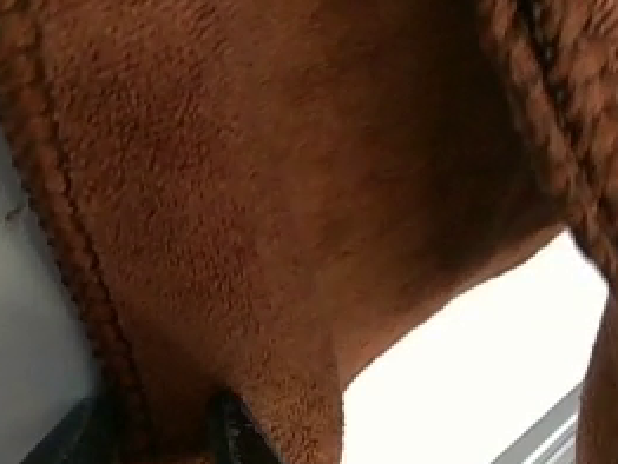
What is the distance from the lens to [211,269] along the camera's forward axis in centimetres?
13.5

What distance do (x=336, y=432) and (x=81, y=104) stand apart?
90 millimetres

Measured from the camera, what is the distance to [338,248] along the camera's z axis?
0.539 ft

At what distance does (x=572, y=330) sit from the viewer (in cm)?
32.7

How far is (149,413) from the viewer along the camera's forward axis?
0.471 ft

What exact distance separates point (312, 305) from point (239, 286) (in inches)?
0.83

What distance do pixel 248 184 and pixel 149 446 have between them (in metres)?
0.047

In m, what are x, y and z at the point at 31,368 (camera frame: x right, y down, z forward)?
(-0.040, 0.020, 0.130)

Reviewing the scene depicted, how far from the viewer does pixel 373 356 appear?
0.201 m

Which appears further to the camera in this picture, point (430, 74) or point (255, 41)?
point (430, 74)

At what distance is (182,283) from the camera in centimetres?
13.3

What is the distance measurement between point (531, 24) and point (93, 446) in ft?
0.280

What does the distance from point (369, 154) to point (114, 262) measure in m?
0.053

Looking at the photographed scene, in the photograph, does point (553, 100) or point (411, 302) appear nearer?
point (553, 100)

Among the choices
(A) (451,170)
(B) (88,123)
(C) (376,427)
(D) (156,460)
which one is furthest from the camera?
(C) (376,427)

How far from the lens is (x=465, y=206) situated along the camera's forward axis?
0.618 ft

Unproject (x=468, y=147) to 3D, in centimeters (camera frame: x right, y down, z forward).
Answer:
(2.9, -1.6, 17.7)

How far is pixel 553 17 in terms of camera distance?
109 millimetres

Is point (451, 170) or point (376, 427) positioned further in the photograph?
point (376, 427)

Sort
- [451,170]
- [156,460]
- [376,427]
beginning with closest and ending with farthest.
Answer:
1. [156,460]
2. [451,170]
3. [376,427]

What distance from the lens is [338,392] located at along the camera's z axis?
0.557 feet

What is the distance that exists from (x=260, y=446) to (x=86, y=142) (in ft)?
0.145

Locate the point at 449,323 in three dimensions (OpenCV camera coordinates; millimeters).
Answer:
(35, 24, 239)
